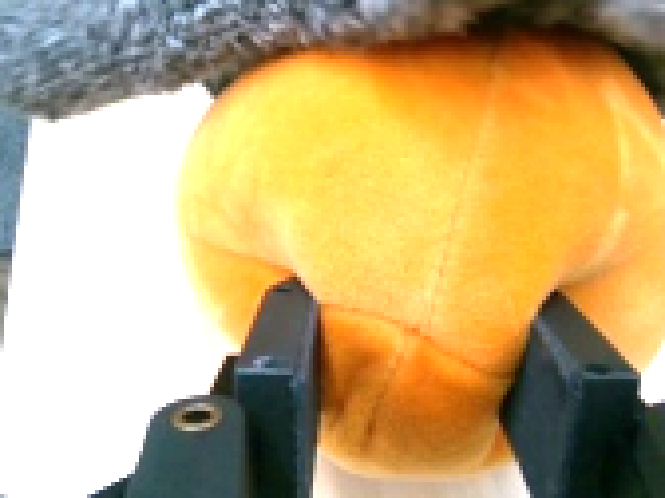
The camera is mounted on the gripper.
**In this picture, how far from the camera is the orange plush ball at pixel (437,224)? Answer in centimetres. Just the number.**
8.2

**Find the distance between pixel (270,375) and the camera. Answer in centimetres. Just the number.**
7.0

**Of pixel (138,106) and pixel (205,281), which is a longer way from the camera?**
pixel (138,106)

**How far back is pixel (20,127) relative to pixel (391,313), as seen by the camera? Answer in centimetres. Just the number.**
111.2

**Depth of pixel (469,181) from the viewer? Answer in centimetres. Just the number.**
8.3

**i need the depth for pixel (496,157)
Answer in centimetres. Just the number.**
8.4

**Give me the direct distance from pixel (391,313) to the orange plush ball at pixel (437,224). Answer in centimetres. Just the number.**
1.4

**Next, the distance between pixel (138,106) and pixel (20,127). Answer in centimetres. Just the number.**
107.4

